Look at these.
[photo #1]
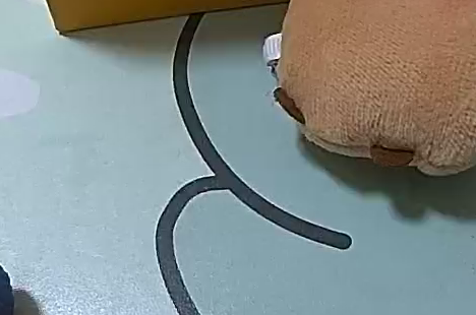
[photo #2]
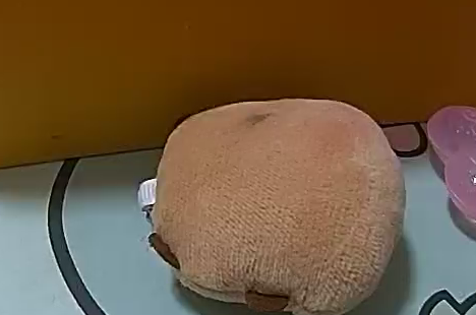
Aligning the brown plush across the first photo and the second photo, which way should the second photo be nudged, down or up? up
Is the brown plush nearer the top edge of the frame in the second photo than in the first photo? no
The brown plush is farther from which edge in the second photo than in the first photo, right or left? right
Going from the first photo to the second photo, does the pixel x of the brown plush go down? yes
